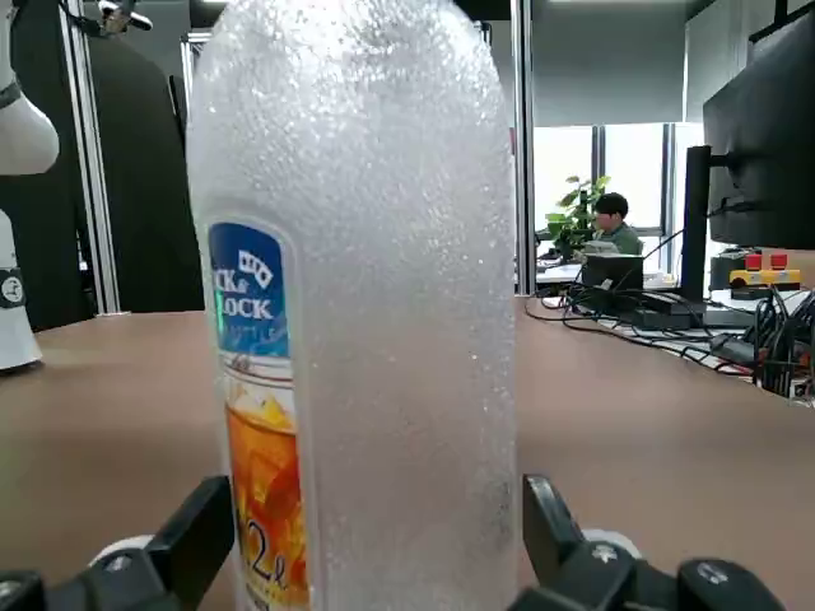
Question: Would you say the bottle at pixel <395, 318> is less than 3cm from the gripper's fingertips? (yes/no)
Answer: no

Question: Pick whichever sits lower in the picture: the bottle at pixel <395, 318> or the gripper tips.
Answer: the gripper tips

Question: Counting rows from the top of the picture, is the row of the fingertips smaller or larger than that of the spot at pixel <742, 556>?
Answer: smaller

